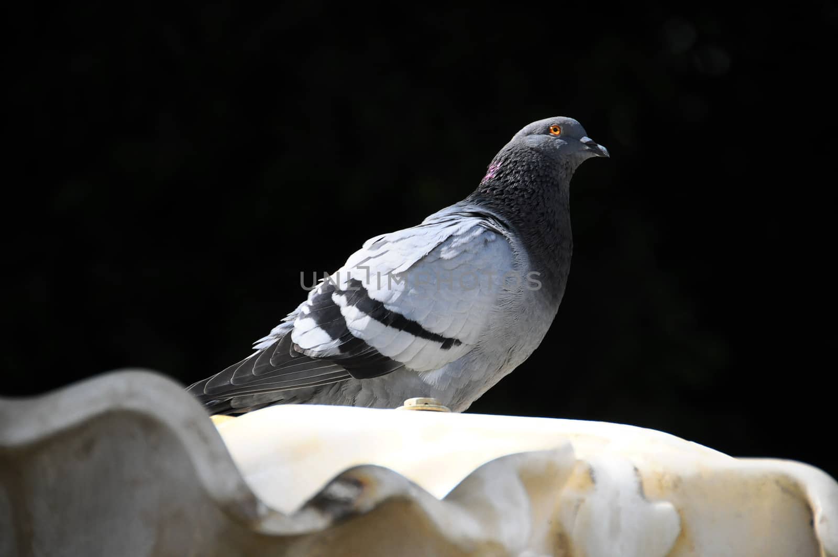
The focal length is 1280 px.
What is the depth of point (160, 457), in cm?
50.4
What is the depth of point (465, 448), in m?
0.592
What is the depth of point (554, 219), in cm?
88.5
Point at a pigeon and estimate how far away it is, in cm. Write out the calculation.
Location: (429, 294)
Edges: (211, 412), (607, 153)
Size in the image = sqrt((607 - 211)^2 + (412 - 153)^2) = 473 px
Actual size: about 31.0 cm
Depth = focal length * actual size / size in the image = 1280 * 31.0 / 473 = 83.9 cm
